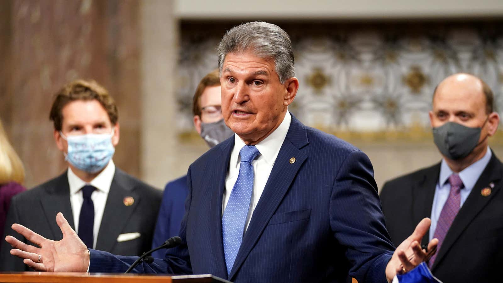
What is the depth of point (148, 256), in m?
4.89
